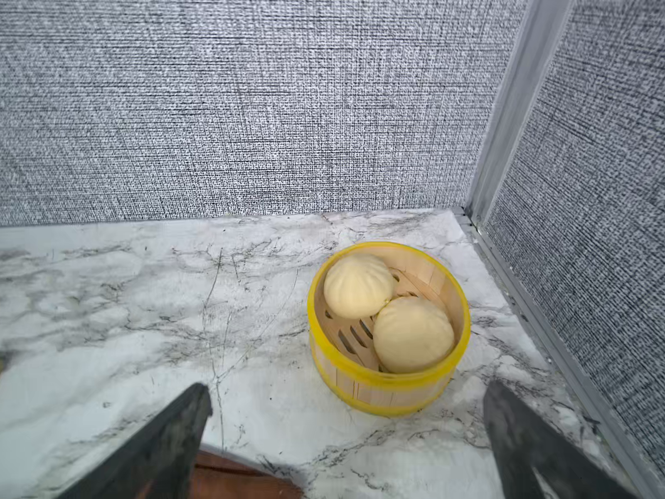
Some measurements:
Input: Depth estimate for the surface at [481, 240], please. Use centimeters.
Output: Somewhere near 46 cm.
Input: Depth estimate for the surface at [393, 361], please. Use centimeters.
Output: Somewhere near 25 cm.
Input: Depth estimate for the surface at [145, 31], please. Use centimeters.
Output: Somewhere near 35 cm.
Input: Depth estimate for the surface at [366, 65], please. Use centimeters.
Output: Somewhere near 38 cm.
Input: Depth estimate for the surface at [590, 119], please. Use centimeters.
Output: Somewhere near 30 cm.
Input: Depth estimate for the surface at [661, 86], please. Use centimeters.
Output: Somewhere near 24 cm.
